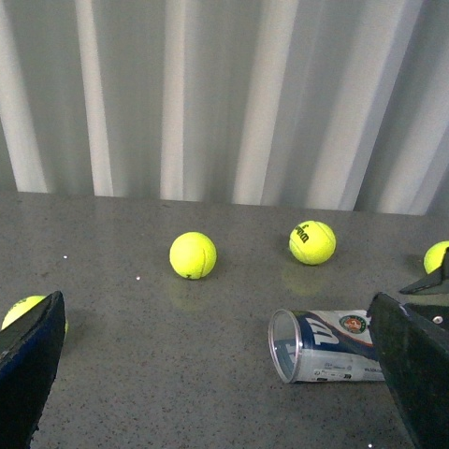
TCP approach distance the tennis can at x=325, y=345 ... 18 cm
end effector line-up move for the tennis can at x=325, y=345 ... right: 14 cm / down: 21 cm
